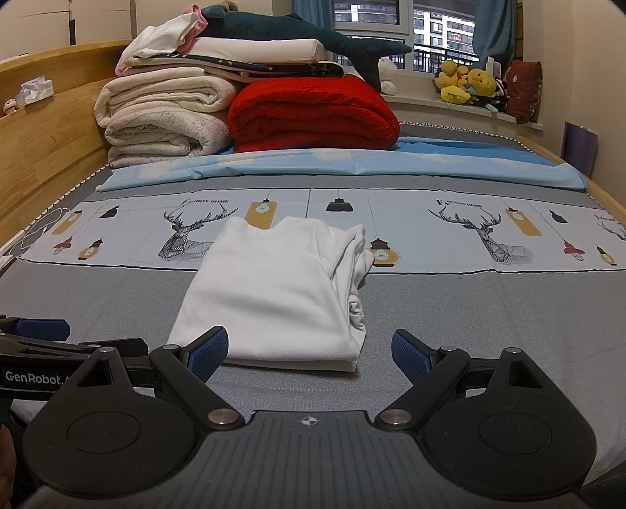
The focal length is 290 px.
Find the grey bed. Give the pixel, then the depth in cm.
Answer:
[489,313], 35.3 cm

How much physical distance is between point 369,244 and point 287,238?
0.487 ft

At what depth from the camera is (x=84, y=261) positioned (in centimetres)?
49.1

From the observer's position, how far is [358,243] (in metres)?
0.433

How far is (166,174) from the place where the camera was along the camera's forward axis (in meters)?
0.812

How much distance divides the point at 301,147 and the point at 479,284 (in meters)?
0.726

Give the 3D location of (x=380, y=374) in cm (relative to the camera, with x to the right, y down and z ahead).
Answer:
(7.6, 12.1, 29.9)

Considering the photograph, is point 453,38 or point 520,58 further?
point 453,38

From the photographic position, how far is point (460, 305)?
0.372 m

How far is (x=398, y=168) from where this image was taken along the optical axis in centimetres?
76.0

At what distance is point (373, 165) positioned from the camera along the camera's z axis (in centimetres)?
77.6

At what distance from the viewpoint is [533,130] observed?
1.134 meters

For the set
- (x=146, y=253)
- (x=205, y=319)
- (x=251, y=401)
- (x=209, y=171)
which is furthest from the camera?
(x=209, y=171)

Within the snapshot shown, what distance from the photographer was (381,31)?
1.612m

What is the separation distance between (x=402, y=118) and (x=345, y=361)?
4.369 ft

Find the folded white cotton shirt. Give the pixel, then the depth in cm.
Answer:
(274, 290), 34.6 cm

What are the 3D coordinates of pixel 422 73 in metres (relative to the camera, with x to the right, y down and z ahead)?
(0.844, -1.431, 1.752)

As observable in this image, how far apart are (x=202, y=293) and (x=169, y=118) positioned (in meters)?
0.796
